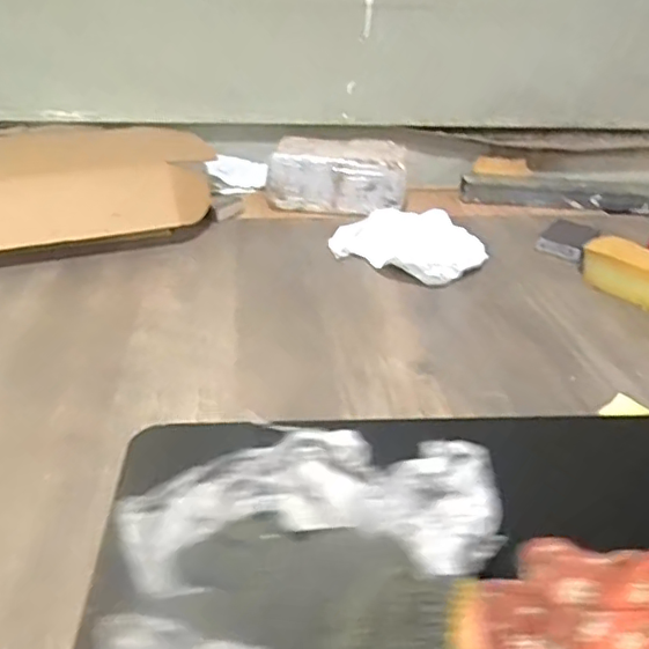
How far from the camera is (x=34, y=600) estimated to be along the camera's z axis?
46.0cm

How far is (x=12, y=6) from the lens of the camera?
1.126m

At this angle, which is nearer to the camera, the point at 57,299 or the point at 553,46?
the point at 57,299

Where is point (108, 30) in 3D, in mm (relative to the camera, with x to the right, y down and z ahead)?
(-399, -542, 1192)

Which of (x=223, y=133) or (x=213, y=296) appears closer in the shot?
(x=213, y=296)

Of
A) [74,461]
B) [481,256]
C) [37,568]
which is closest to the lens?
[37,568]

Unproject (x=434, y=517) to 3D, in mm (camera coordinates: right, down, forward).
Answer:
(67, 118, 395)

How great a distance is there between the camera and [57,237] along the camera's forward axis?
35.89 inches

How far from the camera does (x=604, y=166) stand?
1.312 metres

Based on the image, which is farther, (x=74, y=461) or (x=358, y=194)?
(x=358, y=194)

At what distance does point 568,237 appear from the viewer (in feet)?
3.288

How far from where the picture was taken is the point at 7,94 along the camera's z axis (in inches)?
47.49

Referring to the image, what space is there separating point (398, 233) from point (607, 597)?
2.308 ft

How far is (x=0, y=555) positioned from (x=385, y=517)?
0.308 metres

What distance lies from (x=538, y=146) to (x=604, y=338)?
1.956 ft

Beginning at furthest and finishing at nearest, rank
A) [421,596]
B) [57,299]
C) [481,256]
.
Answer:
1. [481,256]
2. [57,299]
3. [421,596]

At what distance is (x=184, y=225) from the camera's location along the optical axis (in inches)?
38.06

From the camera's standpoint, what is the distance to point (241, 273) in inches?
36.12

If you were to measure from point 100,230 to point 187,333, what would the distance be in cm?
26.6

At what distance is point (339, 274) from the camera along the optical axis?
920 mm

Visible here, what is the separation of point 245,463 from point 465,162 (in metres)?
0.959

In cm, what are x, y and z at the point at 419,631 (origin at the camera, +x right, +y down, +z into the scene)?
(4.5, 14.4, 30.4)

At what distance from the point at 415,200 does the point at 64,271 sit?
63.5 centimetres
